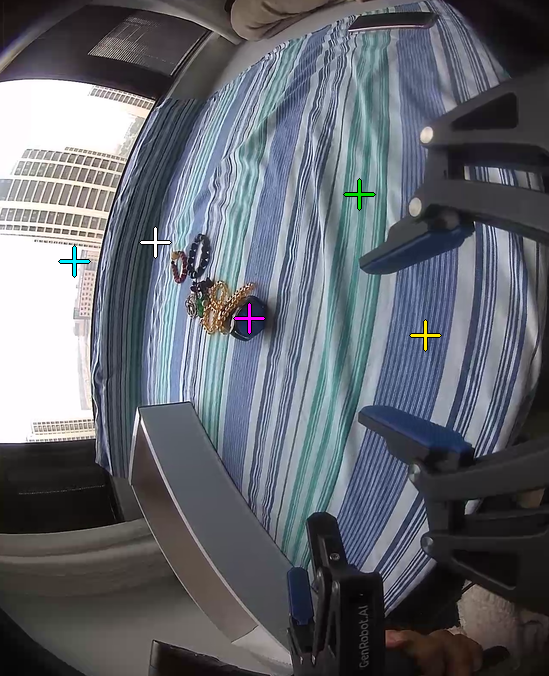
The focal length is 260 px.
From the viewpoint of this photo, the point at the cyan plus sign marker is 24.5in away.
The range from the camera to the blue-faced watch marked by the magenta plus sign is 11.5in.
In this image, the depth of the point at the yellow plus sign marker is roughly 7.0in.
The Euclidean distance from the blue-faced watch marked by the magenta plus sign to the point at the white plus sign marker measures 19.3in.
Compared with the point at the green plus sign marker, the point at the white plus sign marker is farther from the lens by 15.5in.
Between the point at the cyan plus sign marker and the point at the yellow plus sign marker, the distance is 35.4in.
